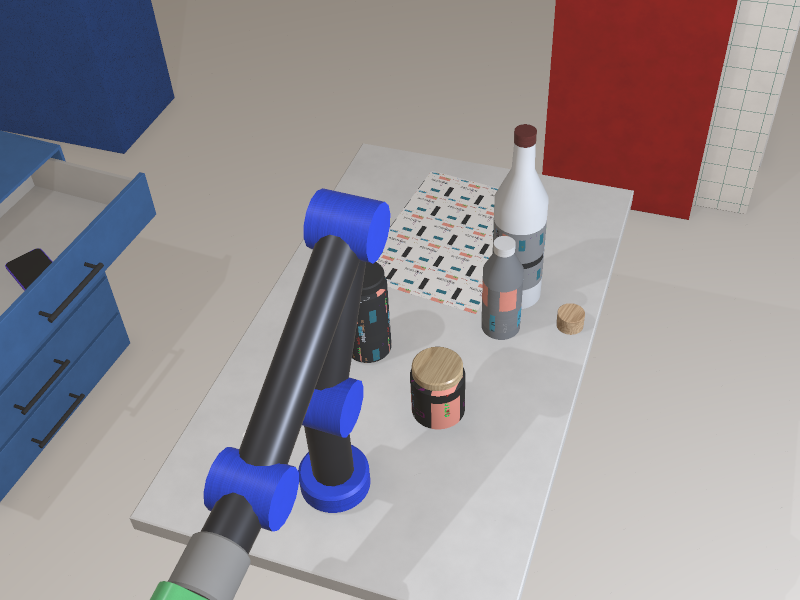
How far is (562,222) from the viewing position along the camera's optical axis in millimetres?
1602

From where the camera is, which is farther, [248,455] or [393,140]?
[393,140]

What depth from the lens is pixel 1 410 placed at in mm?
2022

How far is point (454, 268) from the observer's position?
1533 millimetres

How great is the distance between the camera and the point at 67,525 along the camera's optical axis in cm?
205.6

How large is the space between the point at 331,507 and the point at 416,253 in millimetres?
501

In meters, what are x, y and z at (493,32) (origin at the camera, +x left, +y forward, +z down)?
(-0.333, 3.429, -0.954)

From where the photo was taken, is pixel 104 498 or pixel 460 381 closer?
pixel 460 381

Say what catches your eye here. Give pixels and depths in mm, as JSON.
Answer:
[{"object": "bottle", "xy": [524, 212], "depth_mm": 1330}]

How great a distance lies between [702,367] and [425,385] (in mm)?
1251

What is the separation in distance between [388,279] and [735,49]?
131.8 cm

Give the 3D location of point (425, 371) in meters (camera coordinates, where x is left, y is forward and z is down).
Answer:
(-0.033, 1.257, 0.093)

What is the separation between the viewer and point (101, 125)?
2941mm

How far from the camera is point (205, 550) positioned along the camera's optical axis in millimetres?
933

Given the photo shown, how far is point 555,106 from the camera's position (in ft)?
8.387

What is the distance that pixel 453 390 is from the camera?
1.256 metres

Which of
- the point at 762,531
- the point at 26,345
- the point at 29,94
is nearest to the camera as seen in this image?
the point at 26,345

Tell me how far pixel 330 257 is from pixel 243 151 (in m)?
2.031
